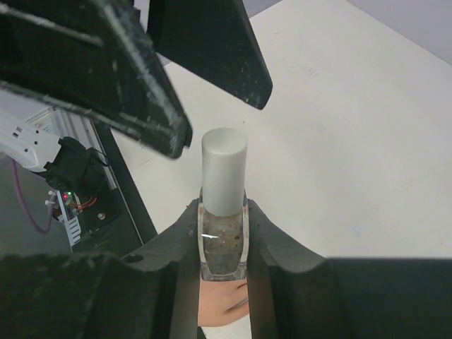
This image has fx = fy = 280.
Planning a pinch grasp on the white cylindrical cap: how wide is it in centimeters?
1.5
